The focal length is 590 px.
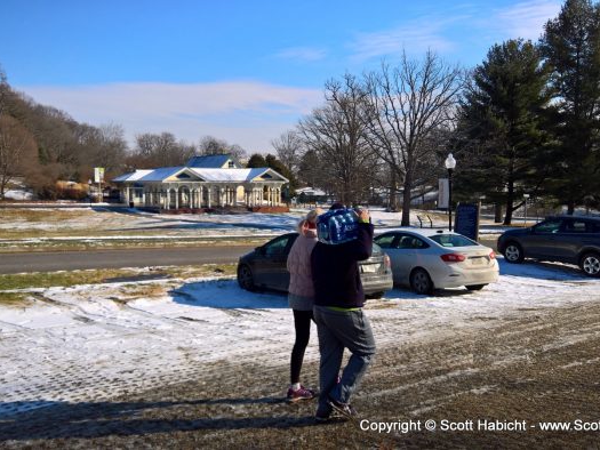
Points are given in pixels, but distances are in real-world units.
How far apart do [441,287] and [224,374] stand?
6.78 m

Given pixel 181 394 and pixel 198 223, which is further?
pixel 198 223

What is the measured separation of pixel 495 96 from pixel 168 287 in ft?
115

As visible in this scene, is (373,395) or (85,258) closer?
(373,395)

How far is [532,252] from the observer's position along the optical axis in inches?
682

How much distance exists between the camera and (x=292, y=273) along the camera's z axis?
19.0ft

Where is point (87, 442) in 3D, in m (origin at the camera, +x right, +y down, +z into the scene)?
(-1.63, 1.67, 4.58)

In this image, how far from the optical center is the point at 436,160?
41.2m

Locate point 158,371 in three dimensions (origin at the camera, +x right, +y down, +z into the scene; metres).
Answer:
(-1.58, 1.63, 6.64)

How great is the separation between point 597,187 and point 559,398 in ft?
122

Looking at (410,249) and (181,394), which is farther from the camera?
(410,249)

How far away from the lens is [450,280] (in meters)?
12.2

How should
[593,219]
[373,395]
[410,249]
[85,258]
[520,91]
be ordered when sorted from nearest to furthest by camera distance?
[373,395], [410,249], [593,219], [85,258], [520,91]

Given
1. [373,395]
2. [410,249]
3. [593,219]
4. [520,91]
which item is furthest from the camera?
[520,91]

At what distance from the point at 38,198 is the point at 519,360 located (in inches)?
2892

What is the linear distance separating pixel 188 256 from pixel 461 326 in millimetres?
12640

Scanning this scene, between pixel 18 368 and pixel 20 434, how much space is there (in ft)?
7.51

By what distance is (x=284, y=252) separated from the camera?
38.6 ft

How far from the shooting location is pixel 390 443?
14.8 feet

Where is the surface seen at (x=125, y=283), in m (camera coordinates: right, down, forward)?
(-3.66, 1.23, 12.49)

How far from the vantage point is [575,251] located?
1609cm

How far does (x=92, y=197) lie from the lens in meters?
73.8

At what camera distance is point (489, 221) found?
2105 inches
